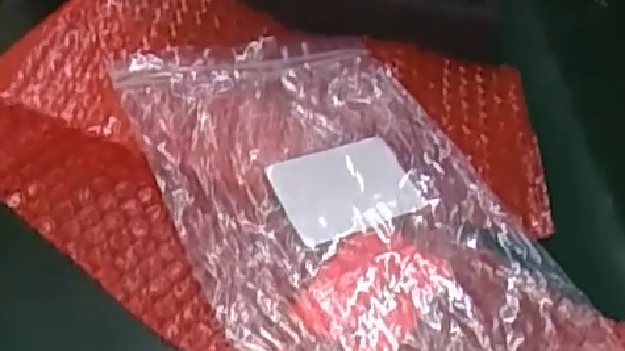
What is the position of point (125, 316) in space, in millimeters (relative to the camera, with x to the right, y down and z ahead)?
(-80, 60, 328)

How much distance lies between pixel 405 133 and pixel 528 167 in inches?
2.74

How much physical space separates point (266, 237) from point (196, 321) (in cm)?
5.4

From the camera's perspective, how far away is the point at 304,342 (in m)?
0.324

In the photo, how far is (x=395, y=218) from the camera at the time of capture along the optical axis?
0.377m

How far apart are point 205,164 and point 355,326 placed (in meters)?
0.108

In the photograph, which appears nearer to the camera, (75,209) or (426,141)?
(75,209)

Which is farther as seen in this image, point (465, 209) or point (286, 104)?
point (286, 104)

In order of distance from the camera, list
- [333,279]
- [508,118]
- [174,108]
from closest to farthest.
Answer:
[333,279], [174,108], [508,118]

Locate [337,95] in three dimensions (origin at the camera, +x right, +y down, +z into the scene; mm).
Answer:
(14, -45, 435)

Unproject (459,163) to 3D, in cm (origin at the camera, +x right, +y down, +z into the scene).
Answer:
(7.8, -0.6, 40.8)

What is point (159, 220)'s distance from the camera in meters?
0.361

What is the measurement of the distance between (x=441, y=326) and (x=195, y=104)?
0.540ft

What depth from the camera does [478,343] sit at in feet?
1.075

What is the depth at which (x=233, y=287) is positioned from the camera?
33.9cm

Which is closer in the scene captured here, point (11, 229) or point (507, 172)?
point (11, 229)

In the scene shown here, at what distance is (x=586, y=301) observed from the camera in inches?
13.79

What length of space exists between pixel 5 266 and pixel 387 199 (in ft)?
0.598

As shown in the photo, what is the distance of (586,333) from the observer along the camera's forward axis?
1.126 feet

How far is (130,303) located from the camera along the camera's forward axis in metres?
0.332

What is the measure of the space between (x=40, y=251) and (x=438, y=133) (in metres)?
0.210

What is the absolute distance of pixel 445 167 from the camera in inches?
15.79

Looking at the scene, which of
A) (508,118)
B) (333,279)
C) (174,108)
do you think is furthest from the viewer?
(508,118)
